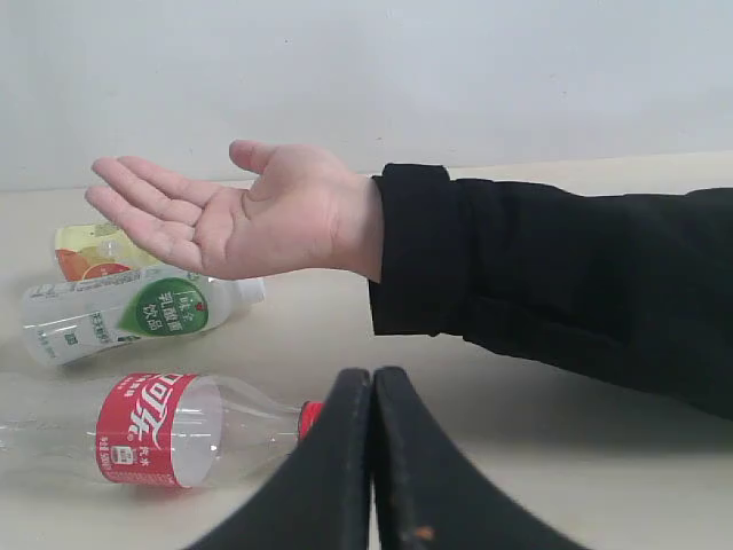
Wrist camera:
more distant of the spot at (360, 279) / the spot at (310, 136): The spot at (310, 136).
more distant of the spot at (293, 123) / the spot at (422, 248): The spot at (293, 123).
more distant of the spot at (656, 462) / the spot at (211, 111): The spot at (211, 111).
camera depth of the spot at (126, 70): 64 cm.
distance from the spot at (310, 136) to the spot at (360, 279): 23 cm.
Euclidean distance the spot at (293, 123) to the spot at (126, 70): 19 cm.
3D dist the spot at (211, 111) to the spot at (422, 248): 46 cm.
